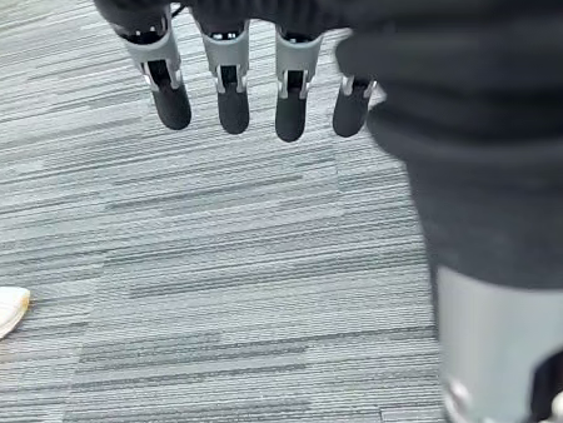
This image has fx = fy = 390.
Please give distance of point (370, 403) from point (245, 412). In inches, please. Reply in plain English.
The actual distance between point (370, 403) and point (245, 412) is close to 6.2 in.
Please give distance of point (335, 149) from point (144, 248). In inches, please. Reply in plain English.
The actual distance between point (335, 149) and point (144, 248) is close to 16.0 in.
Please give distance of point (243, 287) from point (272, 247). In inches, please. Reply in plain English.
The actual distance between point (243, 287) and point (272, 247) is close to 3.3 in.
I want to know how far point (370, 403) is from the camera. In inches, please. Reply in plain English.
The distance between the camera and point (370, 403) comes out to 19.4 in.
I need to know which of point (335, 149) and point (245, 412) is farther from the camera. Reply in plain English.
Depth comparison of point (335, 149) and point (245, 412): the farther is point (335, 149).
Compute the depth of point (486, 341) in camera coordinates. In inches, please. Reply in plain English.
From where the picture was taken, point (486, 341) is about 2.9 in away.
